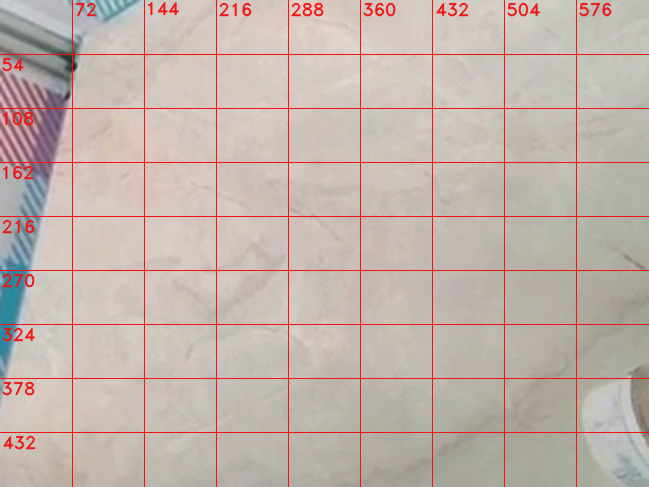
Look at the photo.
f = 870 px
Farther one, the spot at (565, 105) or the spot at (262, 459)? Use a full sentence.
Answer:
Depth comparison of the spot at (565, 105) and the spot at (262, 459): the farther is the spot at (262, 459).
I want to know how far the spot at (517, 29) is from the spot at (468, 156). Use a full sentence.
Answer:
Measured in 3D, the distance from the spot at (517, 29) to the spot at (468, 156) is 2.2 inches.
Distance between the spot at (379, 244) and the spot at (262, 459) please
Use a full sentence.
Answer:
A straight line from the spot at (379, 244) to the spot at (262, 459) would be 4.7 inches long.
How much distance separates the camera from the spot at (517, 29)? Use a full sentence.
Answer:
Seen from the camera, the spot at (517, 29) lies at a depth of 15.0 inches.
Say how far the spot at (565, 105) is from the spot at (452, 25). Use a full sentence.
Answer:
The spot at (565, 105) and the spot at (452, 25) are 3.2 inches apart.
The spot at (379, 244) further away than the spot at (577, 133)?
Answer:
yes
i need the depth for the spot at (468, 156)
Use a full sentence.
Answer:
The picture puts the spot at (468, 156) at a depth of 15.0 inches.
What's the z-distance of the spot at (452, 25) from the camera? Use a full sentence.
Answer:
The z-distance from the camera to the spot at (452, 25) is 16.1 inches.
